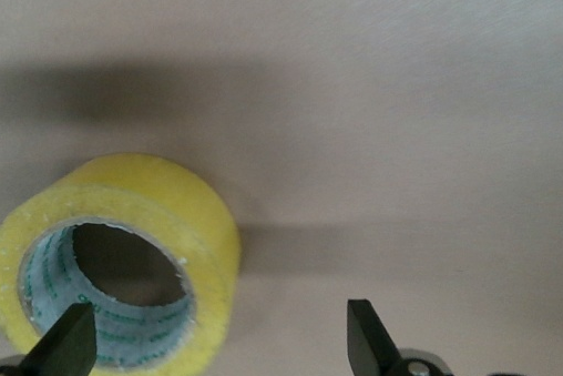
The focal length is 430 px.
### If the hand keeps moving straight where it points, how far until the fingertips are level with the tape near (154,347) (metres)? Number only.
0.042

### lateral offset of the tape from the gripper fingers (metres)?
0.036 to the left

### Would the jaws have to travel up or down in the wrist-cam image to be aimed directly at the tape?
down

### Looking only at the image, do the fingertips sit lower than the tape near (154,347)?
no

